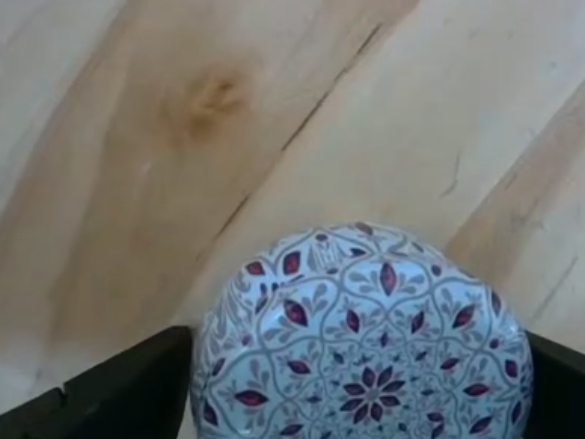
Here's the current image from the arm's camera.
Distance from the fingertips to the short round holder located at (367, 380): 29 mm.
